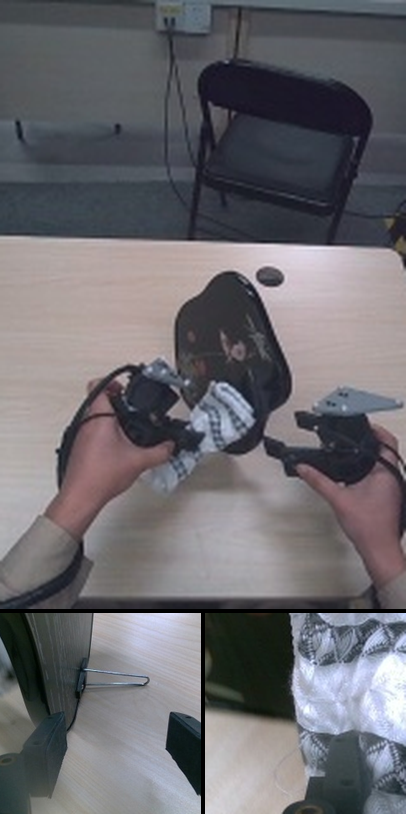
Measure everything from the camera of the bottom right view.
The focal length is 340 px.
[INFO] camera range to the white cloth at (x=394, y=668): 9 centimeters
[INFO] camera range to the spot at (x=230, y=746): 18 centimeters
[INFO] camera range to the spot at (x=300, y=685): 10 centimeters
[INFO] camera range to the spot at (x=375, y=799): 8 centimeters
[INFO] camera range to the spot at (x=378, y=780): 8 centimeters
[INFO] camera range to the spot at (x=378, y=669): 9 centimeters
